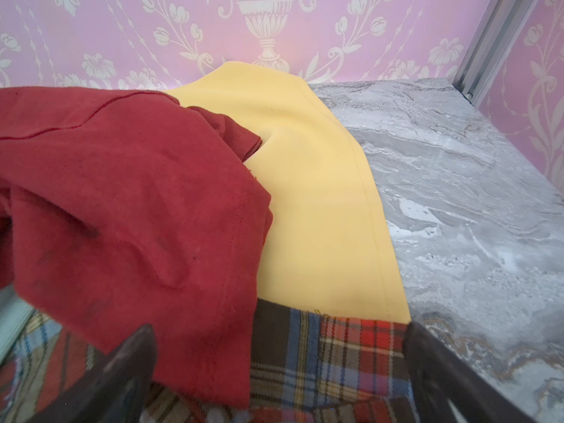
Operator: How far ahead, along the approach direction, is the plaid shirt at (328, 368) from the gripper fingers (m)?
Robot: 0.023 m.
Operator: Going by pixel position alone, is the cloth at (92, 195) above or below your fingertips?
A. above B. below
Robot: A
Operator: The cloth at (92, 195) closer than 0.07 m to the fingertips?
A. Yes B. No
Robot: B
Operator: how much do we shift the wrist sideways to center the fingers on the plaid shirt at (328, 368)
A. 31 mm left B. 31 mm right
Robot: B
